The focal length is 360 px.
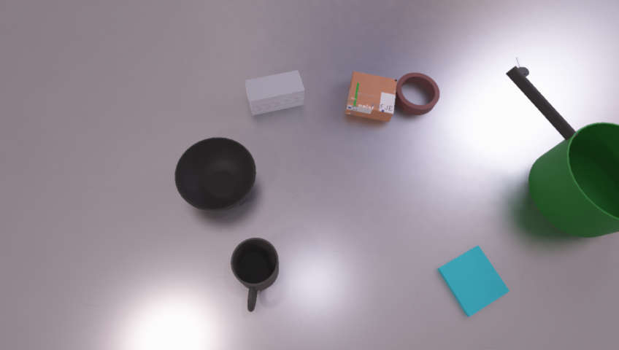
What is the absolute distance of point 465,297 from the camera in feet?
2.13

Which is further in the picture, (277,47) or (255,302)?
(277,47)

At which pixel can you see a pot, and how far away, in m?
[586,168], 0.774 m

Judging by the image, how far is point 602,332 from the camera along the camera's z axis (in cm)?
65.1

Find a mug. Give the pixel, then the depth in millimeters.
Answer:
(255, 266), 648 millimeters

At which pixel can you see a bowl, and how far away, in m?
[215, 174], 0.710 m

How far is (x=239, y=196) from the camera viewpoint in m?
0.69

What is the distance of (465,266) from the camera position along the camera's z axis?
671mm

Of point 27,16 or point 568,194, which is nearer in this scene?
point 568,194

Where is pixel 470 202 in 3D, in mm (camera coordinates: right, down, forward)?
(326, 55, 730)

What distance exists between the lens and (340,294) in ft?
2.11

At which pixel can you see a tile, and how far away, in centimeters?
(473, 281), 66.1 centimeters

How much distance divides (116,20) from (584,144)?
1.07 m

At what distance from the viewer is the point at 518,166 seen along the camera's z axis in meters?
0.77

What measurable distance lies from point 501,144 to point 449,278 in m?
0.33

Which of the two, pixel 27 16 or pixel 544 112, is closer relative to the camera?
pixel 544 112

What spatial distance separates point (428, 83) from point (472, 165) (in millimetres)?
207

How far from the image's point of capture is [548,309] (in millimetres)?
660

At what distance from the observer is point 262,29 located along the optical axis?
86.2 centimetres

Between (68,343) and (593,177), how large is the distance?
104.5 centimetres

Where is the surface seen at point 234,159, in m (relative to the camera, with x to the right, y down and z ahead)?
(-0.147, -0.031, 0.708)
